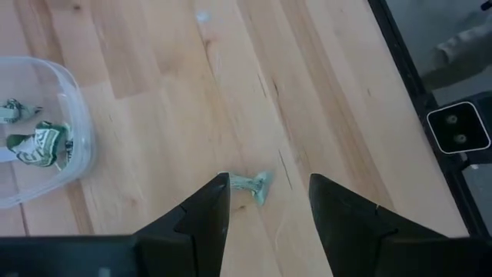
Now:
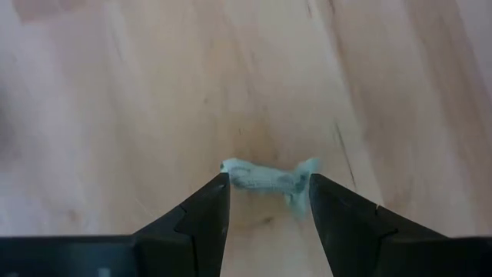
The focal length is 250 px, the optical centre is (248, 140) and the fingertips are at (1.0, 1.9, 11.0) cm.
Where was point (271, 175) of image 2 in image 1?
[243, 180]
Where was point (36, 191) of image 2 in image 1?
[115, 188]
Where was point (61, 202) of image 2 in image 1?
[128, 195]
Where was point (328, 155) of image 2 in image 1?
[275, 169]
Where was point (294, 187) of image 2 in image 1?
[256, 186]
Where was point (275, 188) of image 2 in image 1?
[246, 187]
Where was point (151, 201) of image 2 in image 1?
[177, 195]
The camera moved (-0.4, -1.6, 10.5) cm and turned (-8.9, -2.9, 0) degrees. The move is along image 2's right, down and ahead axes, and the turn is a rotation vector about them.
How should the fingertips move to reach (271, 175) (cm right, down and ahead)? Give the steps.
Match in image 1: (243, 180)
Lens distortion: small
Without the rotation = (243, 180) rotated by (8.9, 2.9, 0) degrees = (256, 141)
Parallax in y = 141 − 175 = -34 px
Pixels from centre = 141 − 140 = 1 px
Depth = (focal length × move down − pixels from centre × move ahead) ÷ parallax = (250 × (-1.6) − 1 × 10.5) ÷ (-34) = (-400 − 10.5) ÷ (-34) = -410.5 ÷ (-34) = 12.1 cm
Right of the camera = (x − centre x) × depth ÷ focal length = (271 − 248) × 12.1 ÷ 250 = 1.1 cm
Down from the camera = (y − centre y) × depth ÷ focal length = (175 − 140) × 12.1 ÷ 250 = 1.7 cm
Offset = (right, down, depth) − fingertips = (1.1, 1.7, 12.1) − (1.0, 1.9, 11.0) = (0.1, -0.2, 1.1) cm
Would closing now pinch that exact spot? maybe
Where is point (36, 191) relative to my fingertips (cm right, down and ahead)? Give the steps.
Match in image 1: (115, 188)
Lens distortion: small
Without the rotation = (115, 188) rotated by (8.9, 2.9, 0) degrees = (133, 148)
Parallax in x = 133 − 36 = 97 px
Pixels from centre = 133 − 248 = -115 px
Depth = (focal length × move right − pixels from centre × move ahead) ÷ parallax = (250 × (-0.4) − (-115) × 10.5) ÷ 97 = (-100 − (-1207.5)) ÷ 97 = 1107.5 ÷ 97 = 11.4 cm
Right of the camera ≈ -9.8 cm
Down from the camera ≈ 2.4 cm
Offset = (right, down, depth) − fingertips = (-9.8, 2.4, 11.4) − (1.0, 1.9, 11.0) = (-10.8, 0.5, 0.4) cm
Would closing now pinch that exact spot? no
